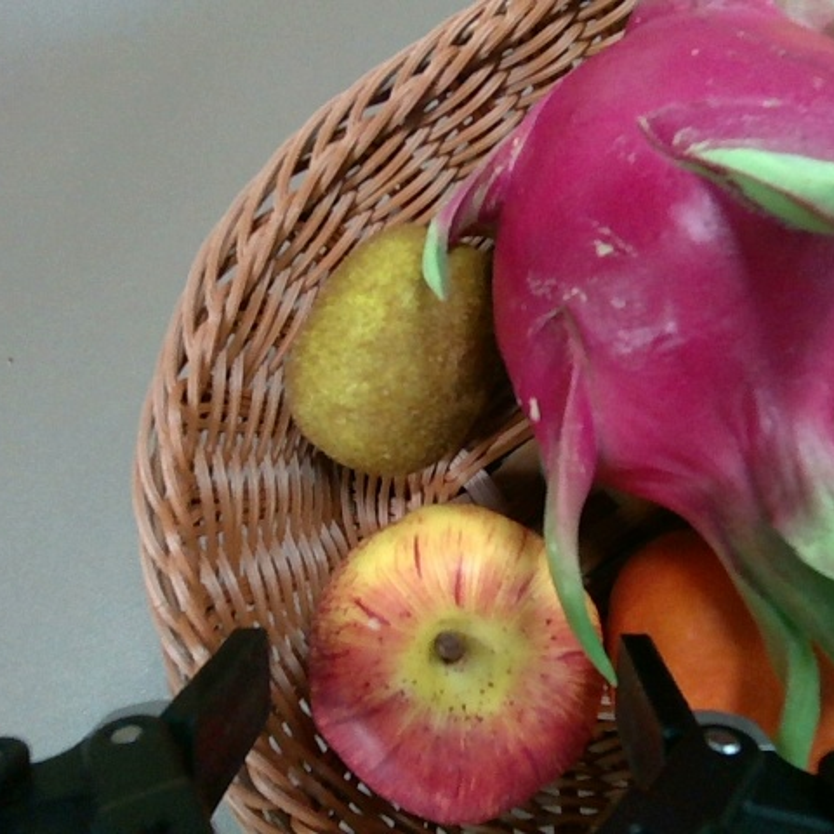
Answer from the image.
How far must the end effector travel sideways and vertically to aim directly at the apple at pixel (454, 661)?
Answer: 0.4 cm right and 1.2 cm up
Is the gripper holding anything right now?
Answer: No, its open jaws are on either side of the apple but don't appear to be gripping it.
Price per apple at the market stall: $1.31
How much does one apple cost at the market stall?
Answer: $1.31
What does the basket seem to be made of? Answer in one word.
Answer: Wicker
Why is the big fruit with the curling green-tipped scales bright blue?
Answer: It isn't blue; it's pink.
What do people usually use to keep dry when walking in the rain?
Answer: An umbrella or raincoat
